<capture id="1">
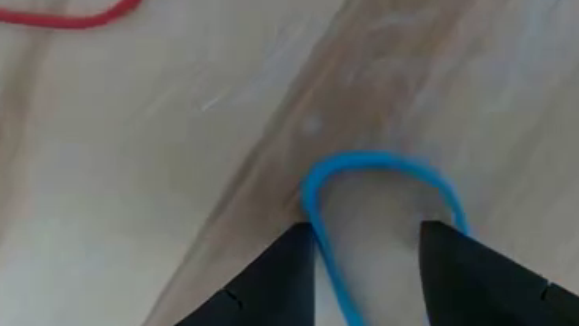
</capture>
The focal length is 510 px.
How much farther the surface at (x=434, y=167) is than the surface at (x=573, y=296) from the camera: 1.4 inches.
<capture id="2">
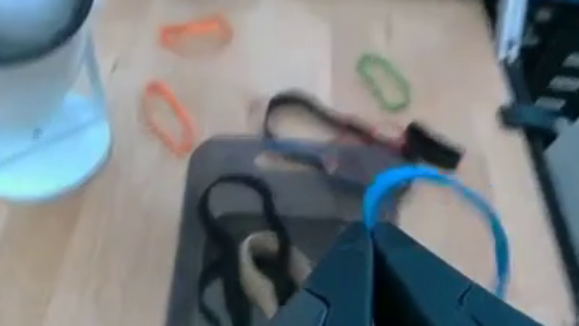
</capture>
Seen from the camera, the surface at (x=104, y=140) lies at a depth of 16.1 inches.
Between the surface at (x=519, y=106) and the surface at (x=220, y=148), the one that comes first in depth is the surface at (x=220, y=148).
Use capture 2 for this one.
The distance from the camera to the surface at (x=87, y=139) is 16.0 inches.
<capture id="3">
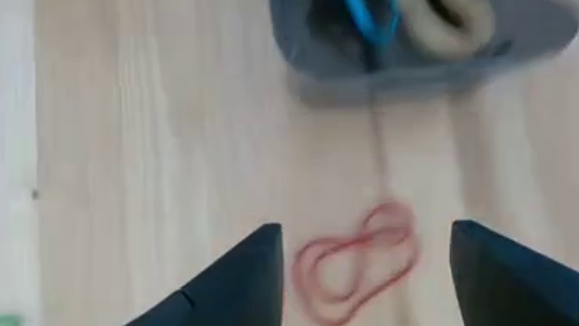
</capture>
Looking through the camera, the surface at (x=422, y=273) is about 11.0 inches away.
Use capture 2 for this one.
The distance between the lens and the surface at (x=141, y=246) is 14.5 inches.
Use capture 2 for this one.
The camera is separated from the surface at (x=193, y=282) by 13.9 inches.
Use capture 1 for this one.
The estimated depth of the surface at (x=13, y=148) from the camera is 3.9 inches.
